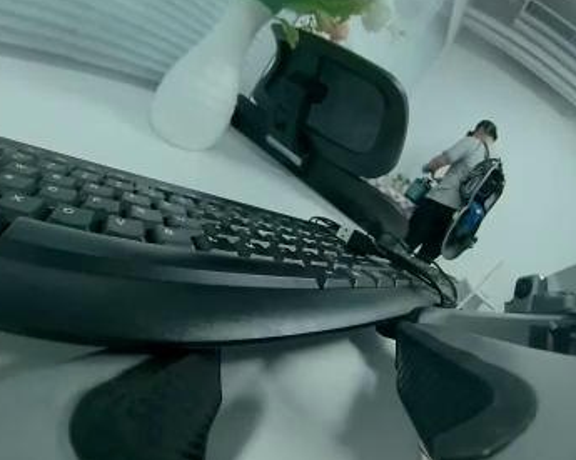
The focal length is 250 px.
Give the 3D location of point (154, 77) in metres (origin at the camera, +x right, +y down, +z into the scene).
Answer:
(-0.278, -0.307, 0.428)

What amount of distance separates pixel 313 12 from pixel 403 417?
1.338 ft

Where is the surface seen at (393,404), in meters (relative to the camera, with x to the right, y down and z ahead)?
(0.071, 0.124, 0.151)

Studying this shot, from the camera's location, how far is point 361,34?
0.767 m

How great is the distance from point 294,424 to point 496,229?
2591 mm

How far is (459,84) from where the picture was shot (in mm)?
1717

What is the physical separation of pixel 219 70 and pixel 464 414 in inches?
13.06

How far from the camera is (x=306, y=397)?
0.415 feet

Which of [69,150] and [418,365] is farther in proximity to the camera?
[69,150]

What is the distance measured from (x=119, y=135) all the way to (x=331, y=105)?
299 millimetres

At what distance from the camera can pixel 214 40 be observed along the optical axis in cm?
23.6

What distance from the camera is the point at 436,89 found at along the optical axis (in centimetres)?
180.5

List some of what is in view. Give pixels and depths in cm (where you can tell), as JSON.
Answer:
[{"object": "black office chair", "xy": [329, 102], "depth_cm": 36.1}, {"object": "black keyboard", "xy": [96, 235]}]

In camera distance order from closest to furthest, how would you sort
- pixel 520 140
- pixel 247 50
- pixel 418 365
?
pixel 418 365, pixel 247 50, pixel 520 140

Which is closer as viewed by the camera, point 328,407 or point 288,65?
point 328,407

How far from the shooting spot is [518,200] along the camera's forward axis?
175.5 cm

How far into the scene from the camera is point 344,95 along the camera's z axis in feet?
1.113

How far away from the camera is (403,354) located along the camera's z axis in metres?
0.083
